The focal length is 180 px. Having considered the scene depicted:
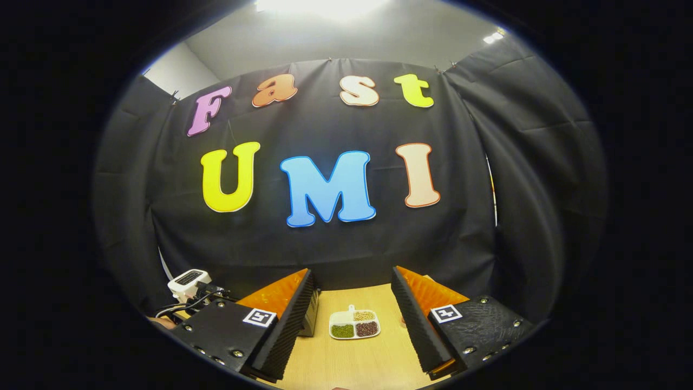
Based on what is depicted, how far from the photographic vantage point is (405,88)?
2.174 ft

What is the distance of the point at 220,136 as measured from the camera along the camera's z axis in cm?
57.7

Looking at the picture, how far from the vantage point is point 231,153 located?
591 mm

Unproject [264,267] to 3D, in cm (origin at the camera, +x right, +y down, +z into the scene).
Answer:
(-35.6, 33.1, 62.5)

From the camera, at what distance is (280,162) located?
2.049ft

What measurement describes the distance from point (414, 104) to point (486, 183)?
0.544 m

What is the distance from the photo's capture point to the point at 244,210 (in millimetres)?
612

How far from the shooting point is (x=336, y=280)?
25.70 inches

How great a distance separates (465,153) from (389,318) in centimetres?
82.8

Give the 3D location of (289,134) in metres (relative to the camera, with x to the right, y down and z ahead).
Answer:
(-0.232, -0.294, 0.625)

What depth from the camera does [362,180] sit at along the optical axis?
2.135 ft

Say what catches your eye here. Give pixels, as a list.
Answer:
- white appliance (187, 281)

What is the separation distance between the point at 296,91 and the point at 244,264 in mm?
906

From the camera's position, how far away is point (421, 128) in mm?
663

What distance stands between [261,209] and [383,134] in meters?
0.599
